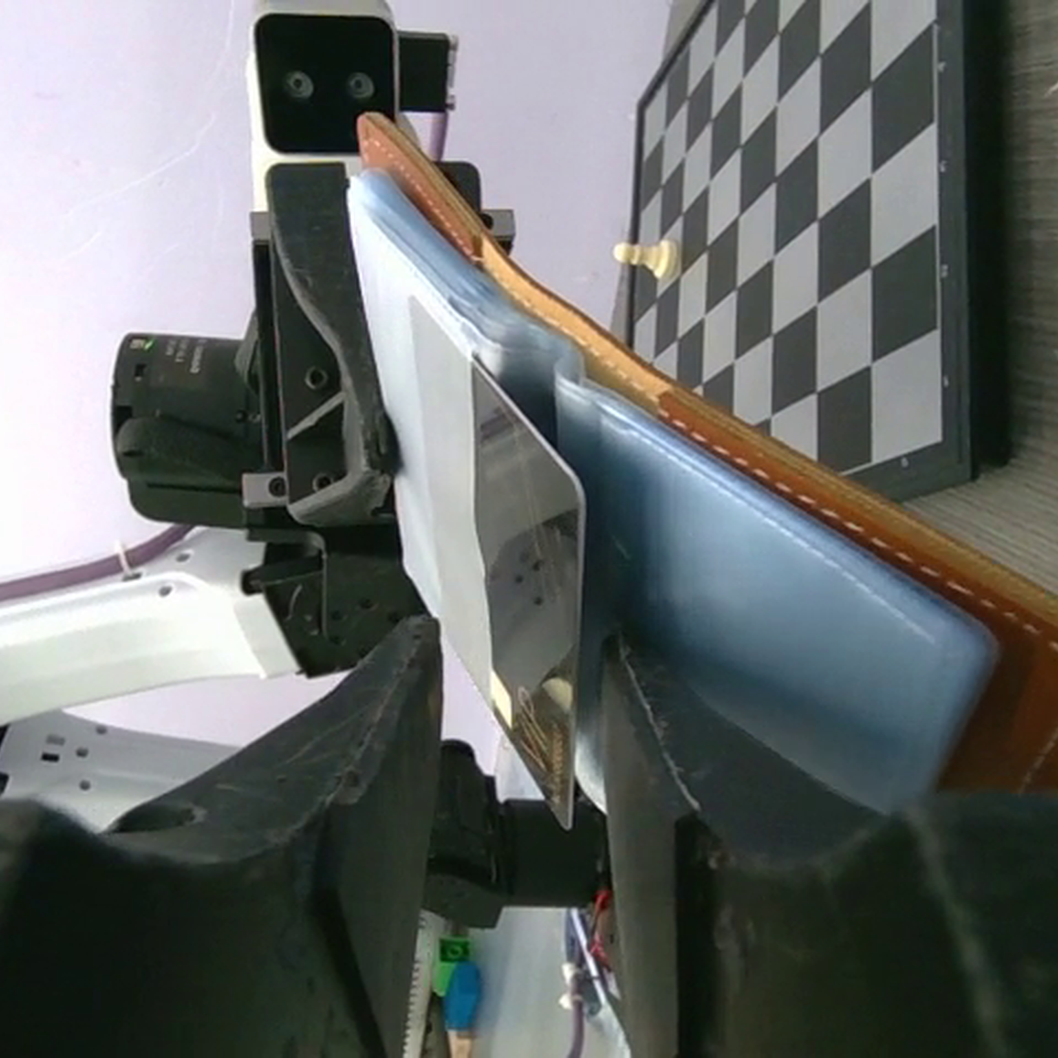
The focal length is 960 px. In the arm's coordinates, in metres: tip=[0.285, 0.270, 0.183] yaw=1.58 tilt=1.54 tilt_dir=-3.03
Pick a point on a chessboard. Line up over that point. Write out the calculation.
Chessboard: at (816, 188)
Going straight down, the gripper lands at: (541, 642)
Offset right in the image ~ -0.071 m (measured parallel to the ground, though from here the point appears right of the landing spot)
Offset up in the image ~ 0.254 m
Image right, in the arm's axes = (cos(yaw), sin(yaw)) = (cos(1.58), sin(1.58)) = (-0.009, 1.000)
Image up, in the arm's axes = (-sin(yaw), cos(yaw)) = (-1.000, -0.009)
Move = offset right * image right + offset up * image up = -0.071 * (-0.009, 1.000) + 0.254 * (-1.000, -0.009) = (-0.253, -0.073) m
Goal = tip + move = (0.285, 0.270) + (-0.253, -0.073) = (0.032, 0.197) m
Distance to move = sqrt((-0.253)**2 + (-0.073)**2) = 0.263 m
Already lined up (within 0.02 m)? 0.263 >= 0.02, so no
